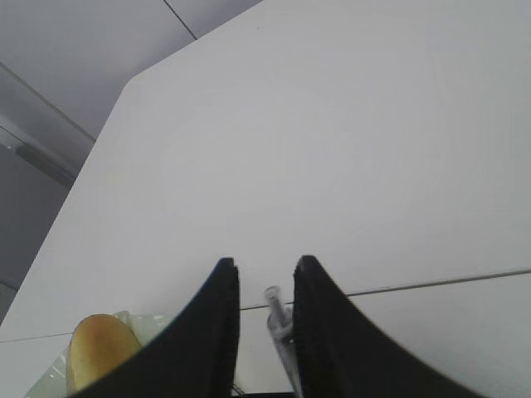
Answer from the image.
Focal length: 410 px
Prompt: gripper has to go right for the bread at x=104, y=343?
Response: no

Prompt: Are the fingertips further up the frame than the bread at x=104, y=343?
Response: Yes.

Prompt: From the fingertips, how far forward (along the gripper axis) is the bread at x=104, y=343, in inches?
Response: About 5.8 in, forward only.

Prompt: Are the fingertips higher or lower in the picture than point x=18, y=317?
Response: In the picture, the fingertips appear higher than point x=18, y=317.

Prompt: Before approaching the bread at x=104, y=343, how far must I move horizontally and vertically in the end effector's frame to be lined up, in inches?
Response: Move 4.9 in to the left and 7.0 in down.

